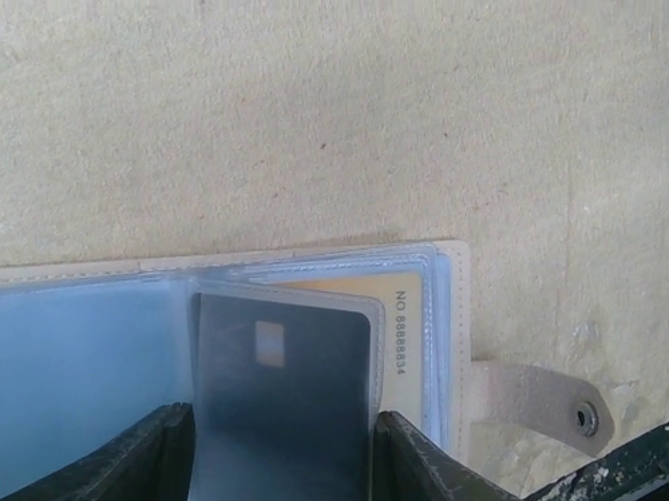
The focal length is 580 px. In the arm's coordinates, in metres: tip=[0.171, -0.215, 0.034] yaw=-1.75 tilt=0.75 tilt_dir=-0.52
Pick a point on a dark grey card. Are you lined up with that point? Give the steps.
Dark grey card: at (282, 368)
Where the gripper would land if it went straight down: (278, 419)
Error right in the image ≈ -0.001 m
Error up in the image ≈ 0.015 m
Image right, in the arm's axes = (cos(yaw), sin(yaw)) = (cos(-1.75), sin(-1.75)) = (-0.178, -0.984)
Image up, in the arm's axes = (-sin(yaw), cos(yaw)) = (0.984, -0.178)
Move = error right · image right + error up · image up = -0.001 · (-0.178, -0.984) + 0.015 · (0.984, -0.178) = (0.015, -0.002) m
Goal = tip + move = (0.171, -0.215) + (0.015, -0.002) = (0.186, -0.217) m
Length of the move = √(0.015² + (-0.002)²) = 0.015 m
Lined up (within 0.02 m)? 0.015 < 0.02, so yes
